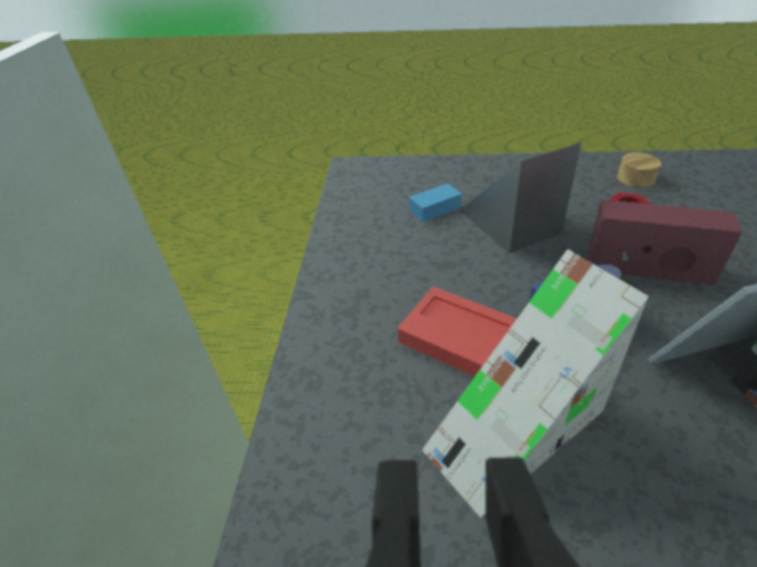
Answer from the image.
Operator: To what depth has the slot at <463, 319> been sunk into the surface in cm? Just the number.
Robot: 0.3
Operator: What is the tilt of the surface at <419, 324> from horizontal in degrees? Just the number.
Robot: 1
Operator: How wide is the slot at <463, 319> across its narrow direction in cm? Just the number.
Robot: 2.5
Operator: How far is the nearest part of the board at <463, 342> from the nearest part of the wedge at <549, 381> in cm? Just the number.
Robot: 1.0
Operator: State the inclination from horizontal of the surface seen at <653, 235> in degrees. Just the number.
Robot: 90
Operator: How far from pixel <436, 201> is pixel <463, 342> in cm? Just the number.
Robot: 20.0
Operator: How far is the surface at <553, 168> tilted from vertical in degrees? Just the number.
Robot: 0
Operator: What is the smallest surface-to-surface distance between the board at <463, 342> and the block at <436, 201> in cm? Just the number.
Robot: 12.4
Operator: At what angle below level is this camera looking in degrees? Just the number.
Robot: 41
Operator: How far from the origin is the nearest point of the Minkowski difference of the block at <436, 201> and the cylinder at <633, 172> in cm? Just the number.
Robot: 19.9
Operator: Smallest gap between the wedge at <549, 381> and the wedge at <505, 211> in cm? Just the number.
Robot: 13.7
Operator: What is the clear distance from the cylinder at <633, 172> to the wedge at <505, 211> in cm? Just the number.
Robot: 12.9
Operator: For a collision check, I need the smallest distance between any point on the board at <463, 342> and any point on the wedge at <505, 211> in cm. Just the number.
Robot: 9.6
